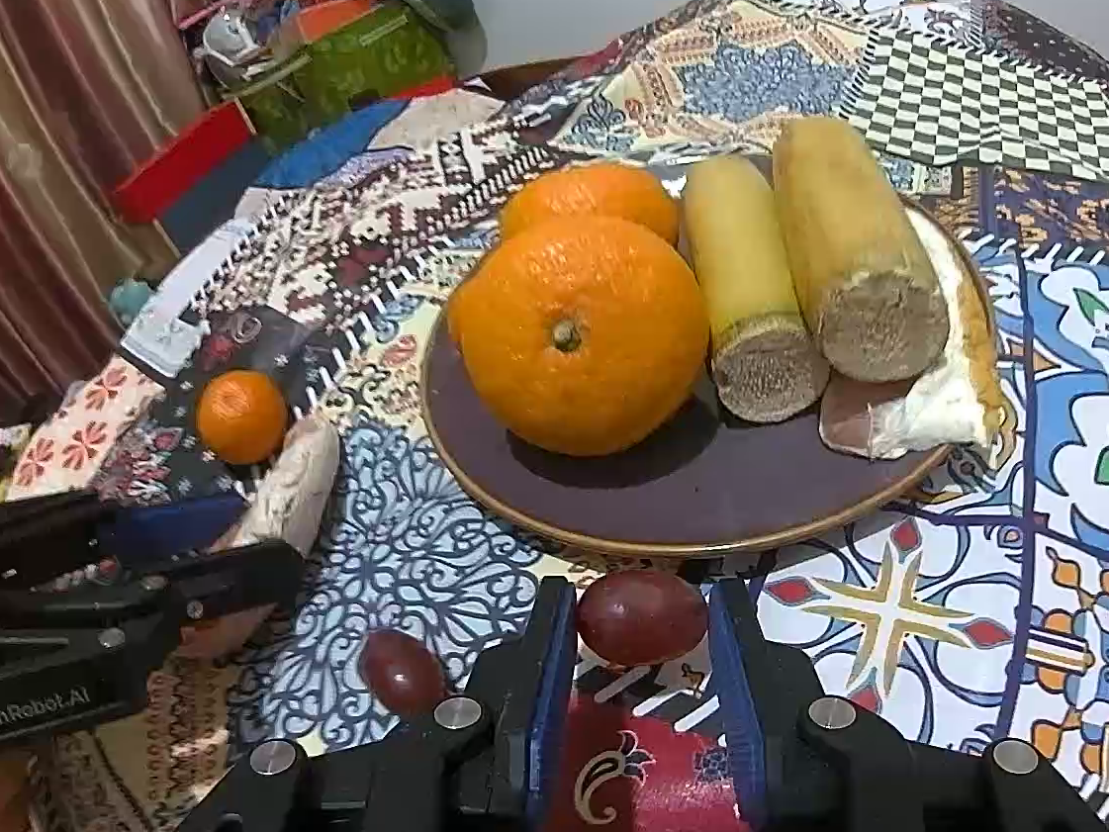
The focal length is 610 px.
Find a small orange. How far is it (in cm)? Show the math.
Position in the image: (585, 323)
Edges: (490, 410), (677, 254)
Size in the image = √((677 − 490)² + (410 − 254)²) = 244 px
True size ≈ 6.3 cm
Depth = focal length × true size / size in the image = 610 × 6.3 / 244 = 15.8 cm
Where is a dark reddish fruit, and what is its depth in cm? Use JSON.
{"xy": [634, 618], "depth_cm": 11.6}
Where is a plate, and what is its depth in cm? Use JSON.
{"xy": [711, 485], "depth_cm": 16.6}
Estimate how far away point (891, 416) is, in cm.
15.0
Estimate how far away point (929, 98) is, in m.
0.342
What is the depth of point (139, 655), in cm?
9.7
